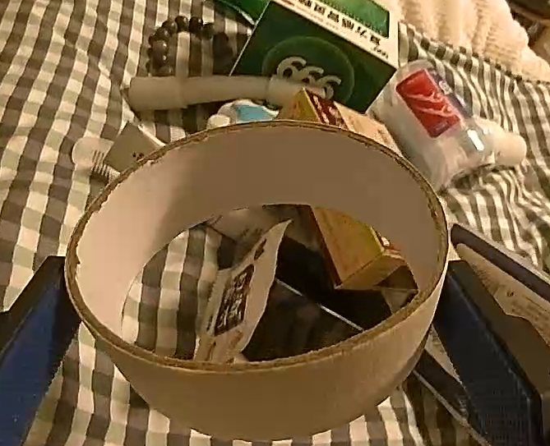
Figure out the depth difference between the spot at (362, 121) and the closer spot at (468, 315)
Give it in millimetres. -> 178
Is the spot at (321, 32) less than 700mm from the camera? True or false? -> True
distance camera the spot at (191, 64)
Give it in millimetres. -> 346
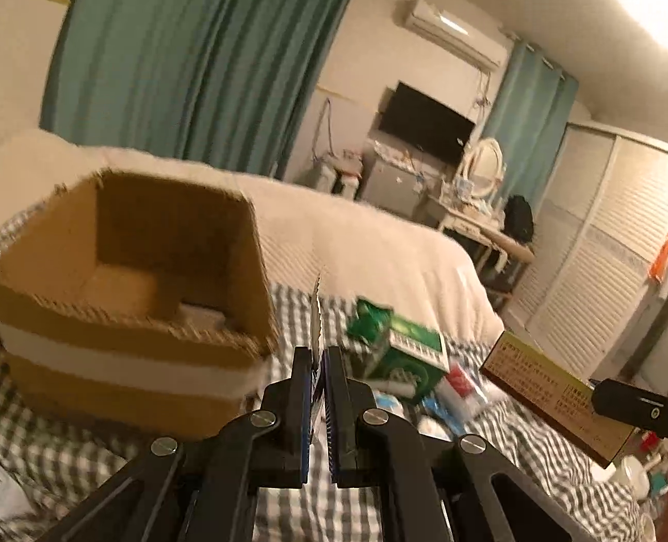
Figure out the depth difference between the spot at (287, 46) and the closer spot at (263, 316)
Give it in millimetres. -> 1727
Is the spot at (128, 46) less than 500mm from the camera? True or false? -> False
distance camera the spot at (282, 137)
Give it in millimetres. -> 2282
